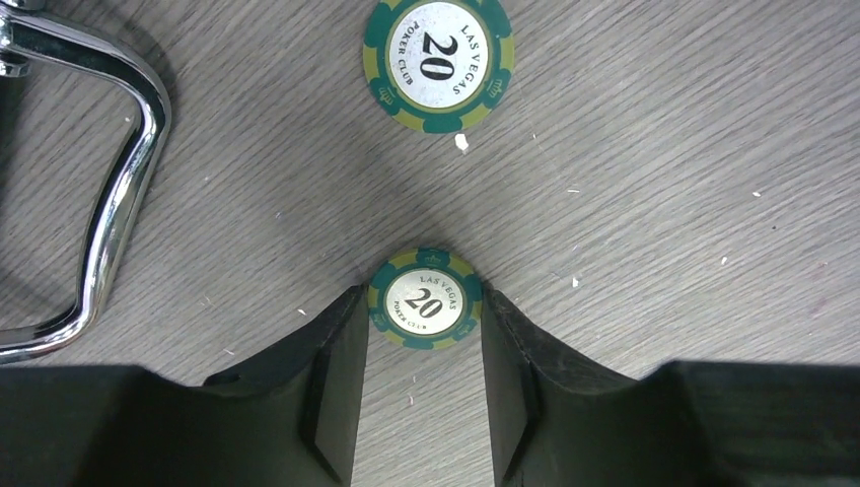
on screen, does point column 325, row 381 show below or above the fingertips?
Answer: below
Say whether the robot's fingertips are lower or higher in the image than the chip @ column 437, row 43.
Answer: lower
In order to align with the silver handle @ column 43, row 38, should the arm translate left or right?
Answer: left
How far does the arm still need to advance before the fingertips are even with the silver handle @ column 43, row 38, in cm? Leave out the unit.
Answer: 1.0
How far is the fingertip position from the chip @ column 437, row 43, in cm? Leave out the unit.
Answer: 7.9
